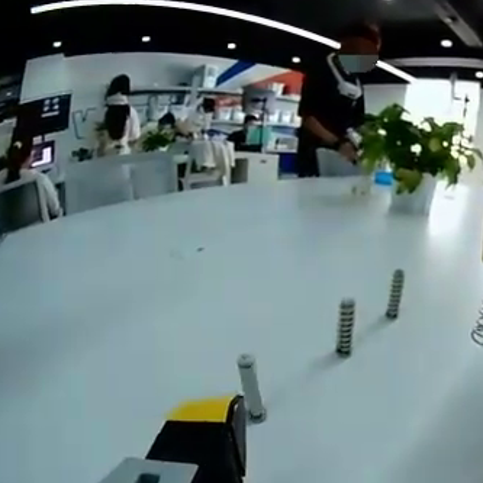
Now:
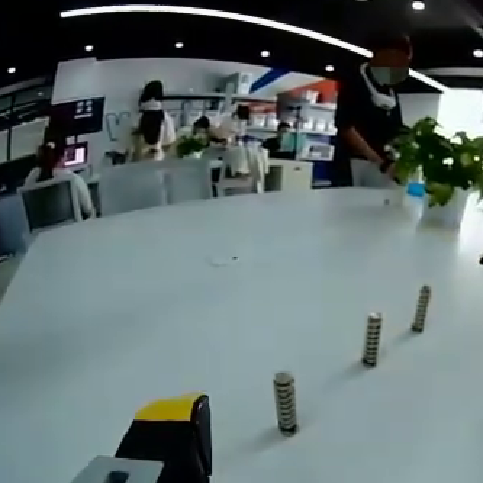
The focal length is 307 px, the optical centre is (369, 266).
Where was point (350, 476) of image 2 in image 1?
[331, 471]
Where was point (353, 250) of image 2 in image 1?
[321, 239]
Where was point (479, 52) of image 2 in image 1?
[447, 43]
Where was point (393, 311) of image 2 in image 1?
[364, 298]
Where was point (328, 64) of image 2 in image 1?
[294, 56]
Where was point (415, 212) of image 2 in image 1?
[383, 200]
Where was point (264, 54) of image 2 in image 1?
[231, 46]
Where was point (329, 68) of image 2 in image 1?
[296, 60]
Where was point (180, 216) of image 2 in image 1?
[146, 211]
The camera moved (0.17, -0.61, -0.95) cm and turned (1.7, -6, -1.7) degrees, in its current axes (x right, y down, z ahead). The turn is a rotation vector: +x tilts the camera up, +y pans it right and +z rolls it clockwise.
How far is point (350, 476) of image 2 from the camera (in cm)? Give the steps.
Match in image 1: (331, 471)
Lens distortion: too large to triangulate
Depth by eye ≈ 18.2 cm
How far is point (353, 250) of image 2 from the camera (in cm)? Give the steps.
Match in image 1: (321, 239)
Lens distortion: small
Corrected for the turn = (321, 239) rotated by (-1.7, 6, 1.7) degrees = (354, 247)
Parallax in y = 247 − 250 = -3 px, too small to triangulate
Depth by eye ≈ 64.0 cm
